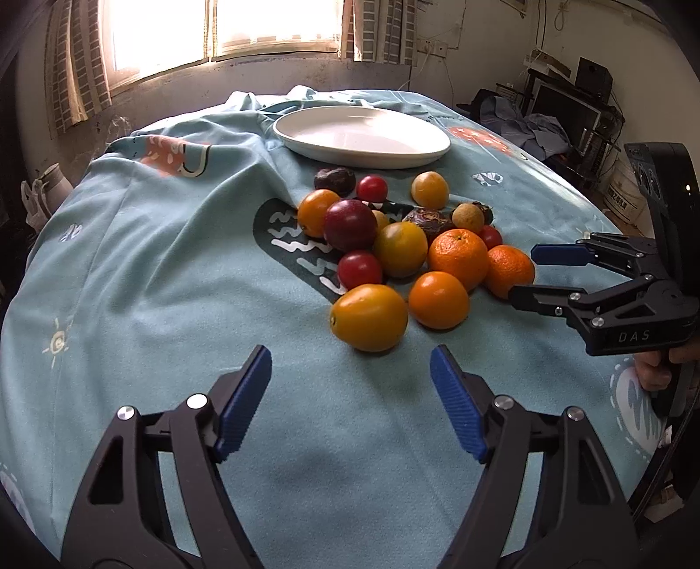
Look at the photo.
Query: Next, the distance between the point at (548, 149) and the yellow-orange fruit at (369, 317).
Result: 46 inches.
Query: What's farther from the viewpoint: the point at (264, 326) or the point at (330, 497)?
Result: The point at (264, 326).
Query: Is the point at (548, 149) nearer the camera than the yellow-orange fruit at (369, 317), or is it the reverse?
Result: The yellow-orange fruit at (369, 317).
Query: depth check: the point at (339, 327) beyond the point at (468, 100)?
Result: No.
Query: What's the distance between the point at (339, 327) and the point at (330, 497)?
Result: 3 inches.
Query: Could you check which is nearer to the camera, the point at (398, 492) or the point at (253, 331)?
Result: The point at (398, 492).
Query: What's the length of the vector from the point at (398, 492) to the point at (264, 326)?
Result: 5 inches.
